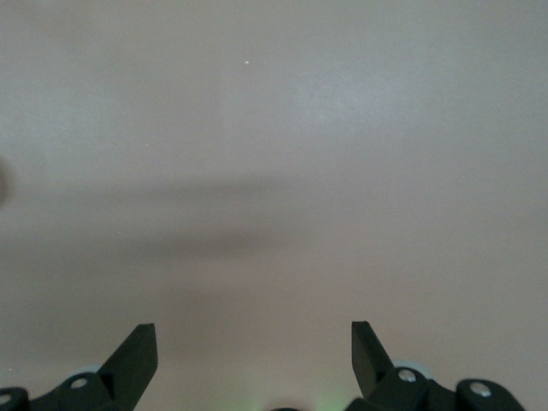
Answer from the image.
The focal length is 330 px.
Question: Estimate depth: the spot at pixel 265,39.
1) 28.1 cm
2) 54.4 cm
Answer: 2)

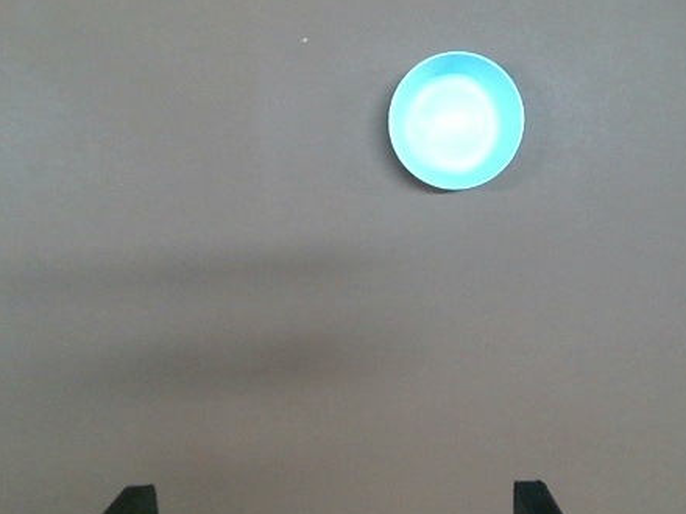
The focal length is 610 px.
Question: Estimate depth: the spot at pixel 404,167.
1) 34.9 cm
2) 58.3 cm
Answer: 2)

